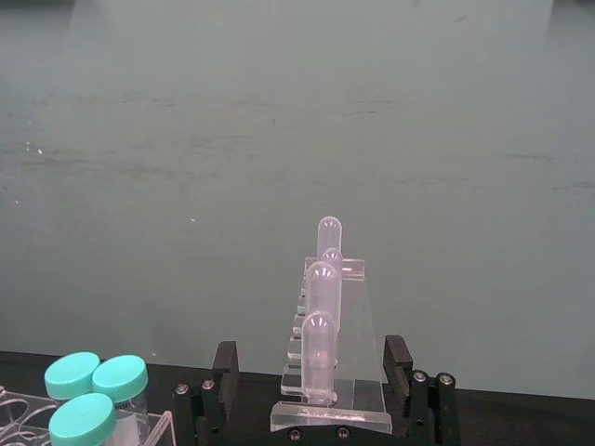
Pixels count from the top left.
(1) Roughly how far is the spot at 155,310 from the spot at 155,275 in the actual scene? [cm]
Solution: 9.4 cm
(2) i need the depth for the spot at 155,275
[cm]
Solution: 81.5 cm
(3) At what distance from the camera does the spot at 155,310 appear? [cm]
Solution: 84.9 cm
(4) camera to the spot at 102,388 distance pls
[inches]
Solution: 9.3 in
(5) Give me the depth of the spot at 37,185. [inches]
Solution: 30.3 in
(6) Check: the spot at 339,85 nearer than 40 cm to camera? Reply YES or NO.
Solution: NO
